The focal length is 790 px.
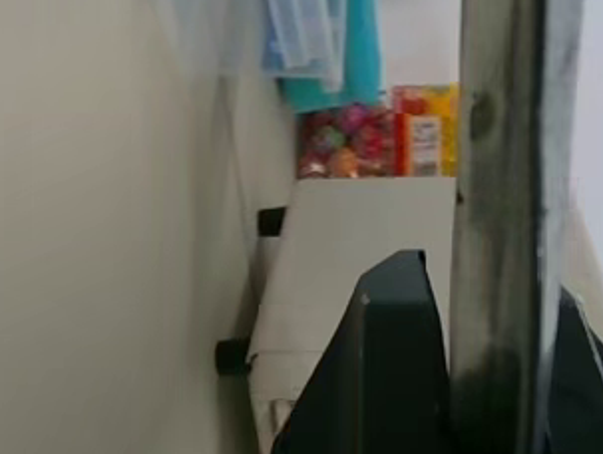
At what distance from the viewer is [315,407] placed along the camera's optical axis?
0.071m

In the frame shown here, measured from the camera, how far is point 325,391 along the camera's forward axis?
0.072m

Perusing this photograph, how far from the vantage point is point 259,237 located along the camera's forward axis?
0.414 metres

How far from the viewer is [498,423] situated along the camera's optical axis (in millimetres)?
60

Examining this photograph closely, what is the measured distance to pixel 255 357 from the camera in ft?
1.021

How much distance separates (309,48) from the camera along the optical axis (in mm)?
332

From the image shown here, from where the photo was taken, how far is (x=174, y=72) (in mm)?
270

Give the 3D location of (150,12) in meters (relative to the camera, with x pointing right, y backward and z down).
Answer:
(-0.046, -0.244, -0.066)

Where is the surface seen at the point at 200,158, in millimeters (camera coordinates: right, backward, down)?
(-38, -303, -26)

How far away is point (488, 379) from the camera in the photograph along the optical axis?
60 mm

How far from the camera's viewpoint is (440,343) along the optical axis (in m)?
0.071

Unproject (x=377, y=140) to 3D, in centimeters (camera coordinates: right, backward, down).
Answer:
(5.6, -56.6, -6.3)
